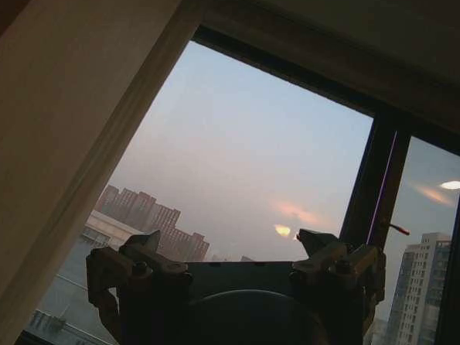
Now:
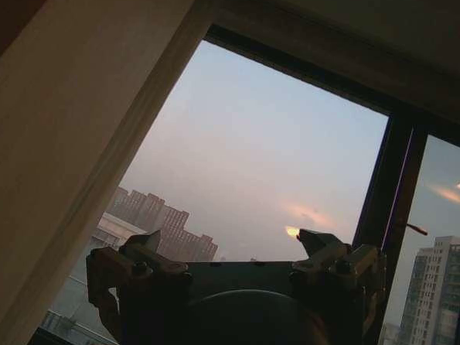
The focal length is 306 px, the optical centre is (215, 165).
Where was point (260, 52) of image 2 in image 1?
[249, 53]
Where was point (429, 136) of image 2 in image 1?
[412, 137]
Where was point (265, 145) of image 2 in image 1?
[254, 145]
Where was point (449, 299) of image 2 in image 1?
[435, 294]
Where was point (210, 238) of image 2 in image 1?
[202, 236]
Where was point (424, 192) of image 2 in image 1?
[409, 190]
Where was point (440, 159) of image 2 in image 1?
[424, 158]
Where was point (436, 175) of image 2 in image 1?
[420, 173]
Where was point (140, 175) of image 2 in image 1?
[129, 175]
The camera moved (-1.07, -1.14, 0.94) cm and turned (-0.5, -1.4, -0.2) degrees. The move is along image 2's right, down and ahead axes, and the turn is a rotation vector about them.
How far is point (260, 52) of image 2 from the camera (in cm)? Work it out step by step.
Match in image 1: (249, 53)
Lens distortion: small
With the camera's turn undone = (249, 53) rotated by (0.5, 1.4, 0.2) degrees = (257, 50)
Shift in x = 257 - 260 = -3 px, too small to triangulate
Depth ≈ 111.0 cm
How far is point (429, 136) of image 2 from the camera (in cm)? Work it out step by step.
Match in image 1: (412, 137)
Lens distortion: small
With the camera's turn undone = (412, 137) rotated by (0.5, 1.4, 0.2) degrees = (423, 135)
Shift in x = 423 - 429 = -6 px, too small to triangulate
Depth ≈ 109.8 cm
